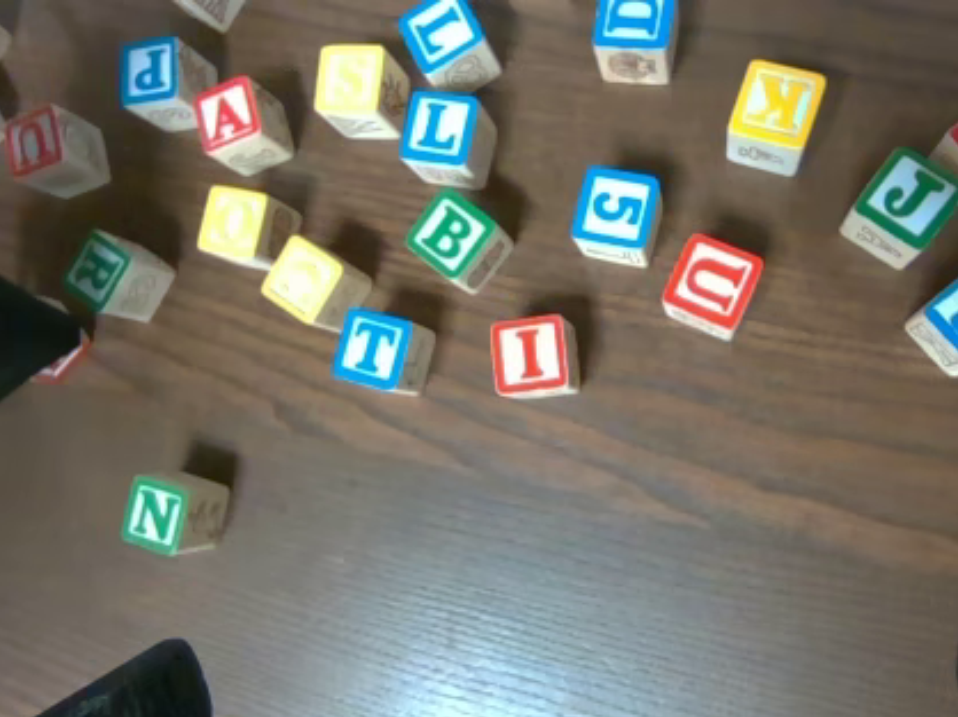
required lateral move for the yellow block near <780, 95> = Right.
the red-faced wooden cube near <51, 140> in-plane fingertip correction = 24.1 centimetres to the left / 4.2 centimetres up.
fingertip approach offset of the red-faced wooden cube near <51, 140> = 29.6 centimetres.
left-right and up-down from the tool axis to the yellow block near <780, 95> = 8.4 centimetres to the right / 6.3 centimetres up.
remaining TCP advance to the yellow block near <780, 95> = 23.6 centimetres.
